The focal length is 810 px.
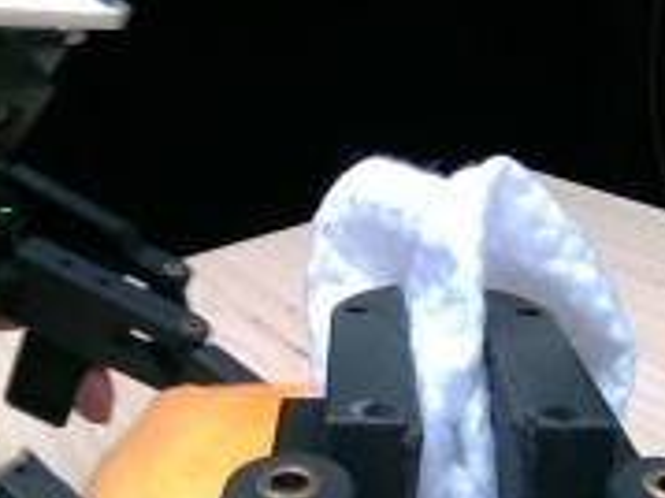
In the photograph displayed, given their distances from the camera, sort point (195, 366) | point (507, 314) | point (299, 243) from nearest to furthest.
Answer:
point (507, 314) < point (195, 366) < point (299, 243)

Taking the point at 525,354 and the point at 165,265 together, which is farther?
the point at 165,265

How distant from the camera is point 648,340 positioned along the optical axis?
1.441ft

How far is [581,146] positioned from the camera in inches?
55.82

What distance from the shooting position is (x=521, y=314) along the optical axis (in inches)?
3.74

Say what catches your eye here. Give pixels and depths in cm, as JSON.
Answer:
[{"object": "wipe", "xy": [440, 406], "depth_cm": 8.6}]

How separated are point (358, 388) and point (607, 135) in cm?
148.7

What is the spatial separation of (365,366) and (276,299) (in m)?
0.429

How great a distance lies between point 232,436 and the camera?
148 millimetres

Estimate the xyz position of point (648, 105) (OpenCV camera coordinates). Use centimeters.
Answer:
(59.3, -26.7, 151.3)

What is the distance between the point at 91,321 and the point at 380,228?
0.351ft

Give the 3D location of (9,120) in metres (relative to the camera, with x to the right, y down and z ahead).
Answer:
(-0.076, -0.030, 0.194)

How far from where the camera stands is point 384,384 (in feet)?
0.259

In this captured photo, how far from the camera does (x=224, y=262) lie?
0.569 meters

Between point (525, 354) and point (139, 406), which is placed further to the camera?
point (139, 406)

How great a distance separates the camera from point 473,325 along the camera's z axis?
9.2 cm

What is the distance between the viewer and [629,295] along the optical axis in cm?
49.2
